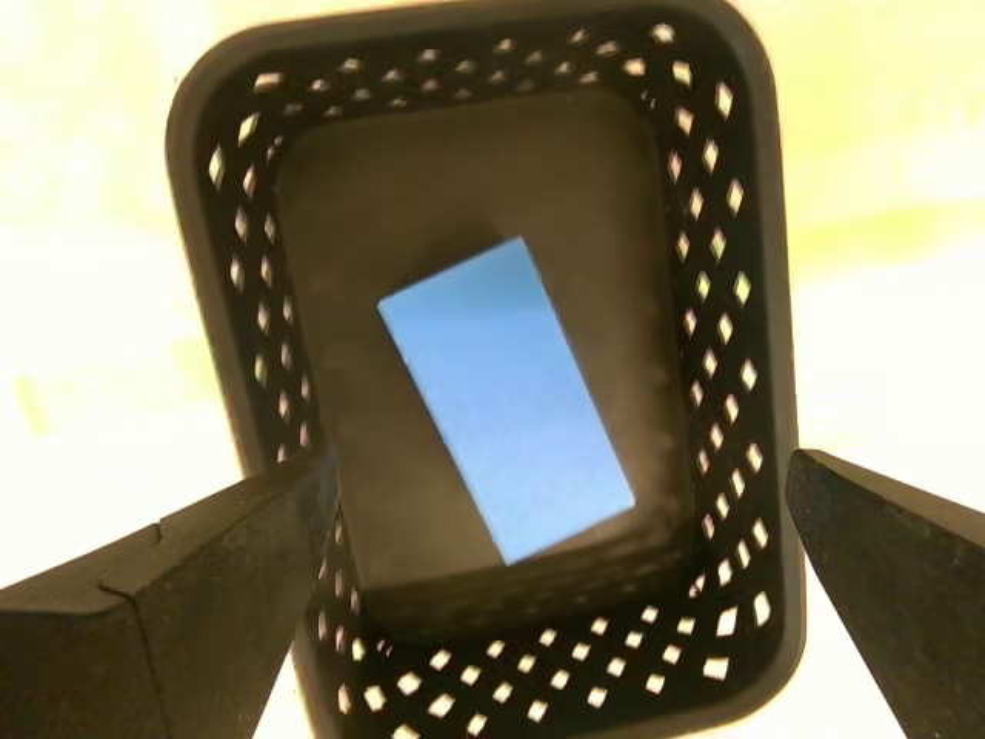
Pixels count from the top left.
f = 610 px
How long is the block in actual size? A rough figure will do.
about 8 centimetres
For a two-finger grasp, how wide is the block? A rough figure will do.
about 4 centimetres
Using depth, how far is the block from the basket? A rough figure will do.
about 7 centimetres
